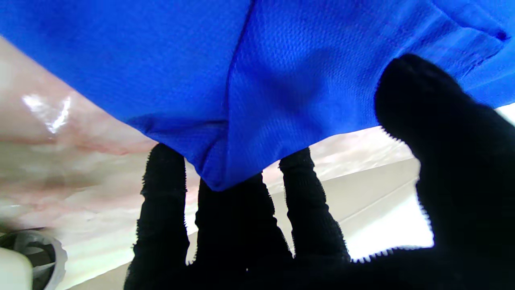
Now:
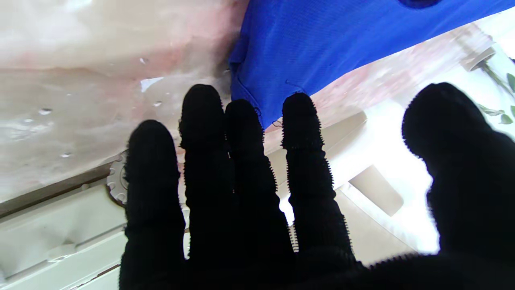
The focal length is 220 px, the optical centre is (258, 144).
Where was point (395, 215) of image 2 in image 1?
out of view
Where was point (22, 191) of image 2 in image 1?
out of view
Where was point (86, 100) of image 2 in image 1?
out of view
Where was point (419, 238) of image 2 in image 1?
out of view
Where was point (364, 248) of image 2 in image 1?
out of view
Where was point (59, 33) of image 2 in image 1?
out of view
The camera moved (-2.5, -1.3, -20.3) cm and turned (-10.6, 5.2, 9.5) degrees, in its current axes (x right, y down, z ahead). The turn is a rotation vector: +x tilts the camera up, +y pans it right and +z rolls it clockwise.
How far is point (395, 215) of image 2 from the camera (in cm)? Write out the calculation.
Match in image 1: out of view, so can't triangulate
Depth ≈ 52.3 cm
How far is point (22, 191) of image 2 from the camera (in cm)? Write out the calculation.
Match in image 1: out of view, so can't triangulate
Depth ≈ 17.4 cm
